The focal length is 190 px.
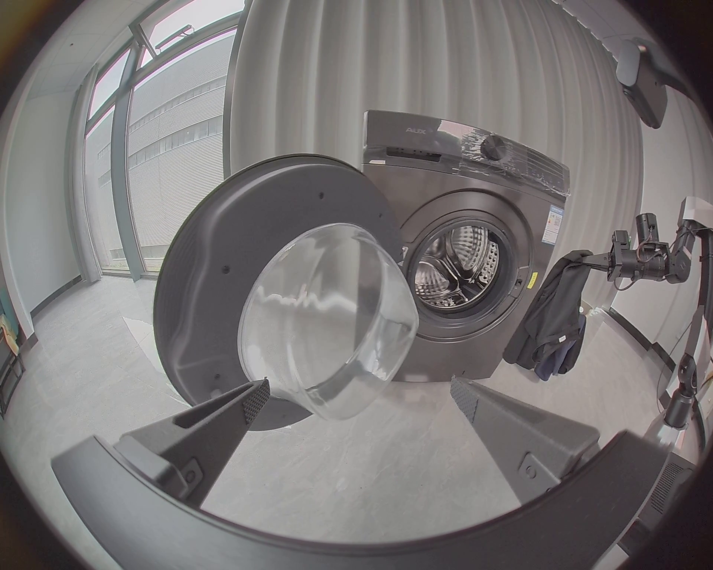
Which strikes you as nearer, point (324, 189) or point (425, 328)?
point (324, 189)

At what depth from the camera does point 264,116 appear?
699 mm

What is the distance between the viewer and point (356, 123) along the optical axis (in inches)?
28.45

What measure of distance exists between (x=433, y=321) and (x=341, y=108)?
980 millimetres

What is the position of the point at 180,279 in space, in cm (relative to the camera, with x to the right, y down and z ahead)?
(-15.0, -0.4, 12.9)

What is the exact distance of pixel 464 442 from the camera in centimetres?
45.8

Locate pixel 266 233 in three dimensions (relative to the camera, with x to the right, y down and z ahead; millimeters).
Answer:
(-86, -48, 169)

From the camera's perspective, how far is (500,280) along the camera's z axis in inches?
19.68

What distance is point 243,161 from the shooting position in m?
0.80

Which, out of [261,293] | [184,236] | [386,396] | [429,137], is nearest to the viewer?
[184,236]

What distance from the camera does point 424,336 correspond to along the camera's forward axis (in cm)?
57.4

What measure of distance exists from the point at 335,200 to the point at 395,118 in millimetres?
286

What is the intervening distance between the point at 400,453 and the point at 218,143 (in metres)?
1.68

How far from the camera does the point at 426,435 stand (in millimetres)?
498

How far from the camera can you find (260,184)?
0.15 meters

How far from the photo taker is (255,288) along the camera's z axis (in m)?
0.18

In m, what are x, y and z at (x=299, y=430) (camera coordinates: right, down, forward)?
(-0.178, 0.457, 0.501)

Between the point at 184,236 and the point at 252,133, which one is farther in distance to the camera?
the point at 252,133

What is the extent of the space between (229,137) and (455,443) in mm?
1675

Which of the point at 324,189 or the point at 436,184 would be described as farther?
the point at 436,184

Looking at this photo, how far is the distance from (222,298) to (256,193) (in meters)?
0.10

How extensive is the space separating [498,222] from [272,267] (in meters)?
0.52

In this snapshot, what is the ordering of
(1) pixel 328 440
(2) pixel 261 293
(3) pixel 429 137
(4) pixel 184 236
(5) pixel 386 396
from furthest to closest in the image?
(5) pixel 386 396 > (1) pixel 328 440 > (3) pixel 429 137 > (2) pixel 261 293 > (4) pixel 184 236
